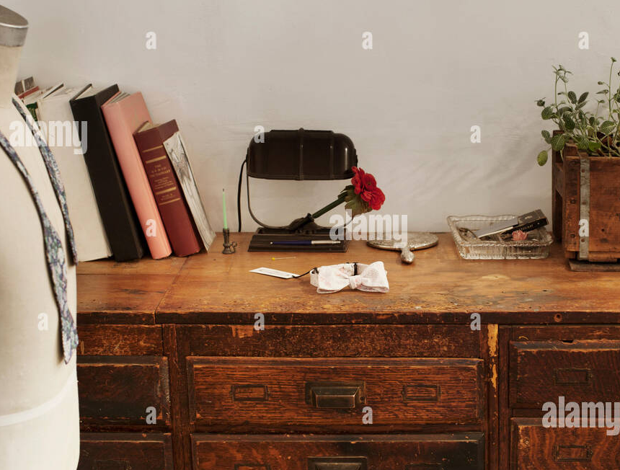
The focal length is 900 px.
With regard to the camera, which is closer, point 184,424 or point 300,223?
point 184,424

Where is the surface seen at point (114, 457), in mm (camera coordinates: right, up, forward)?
(-402, -460, 1869)

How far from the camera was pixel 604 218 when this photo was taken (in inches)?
78.4

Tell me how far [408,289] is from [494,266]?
0.87 ft

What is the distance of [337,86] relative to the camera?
228cm

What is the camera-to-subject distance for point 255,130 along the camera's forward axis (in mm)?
2326

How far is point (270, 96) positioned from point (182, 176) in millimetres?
326

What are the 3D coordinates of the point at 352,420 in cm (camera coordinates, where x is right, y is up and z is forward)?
(9, -38, 182)

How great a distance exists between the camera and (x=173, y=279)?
2020 mm

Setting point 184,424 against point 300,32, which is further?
point 300,32

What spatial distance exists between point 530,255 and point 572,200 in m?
0.18

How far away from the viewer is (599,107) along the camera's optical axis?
223 cm

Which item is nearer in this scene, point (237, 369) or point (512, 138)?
point (237, 369)

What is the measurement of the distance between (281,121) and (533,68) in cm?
65

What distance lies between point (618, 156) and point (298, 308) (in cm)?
81

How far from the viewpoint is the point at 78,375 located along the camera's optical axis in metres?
1.85

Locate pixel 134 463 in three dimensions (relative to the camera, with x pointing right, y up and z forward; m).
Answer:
(-0.36, -0.47, 1.87)

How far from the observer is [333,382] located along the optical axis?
1807mm

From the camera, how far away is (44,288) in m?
1.47

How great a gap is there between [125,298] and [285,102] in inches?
27.5

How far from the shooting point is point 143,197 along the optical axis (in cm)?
212
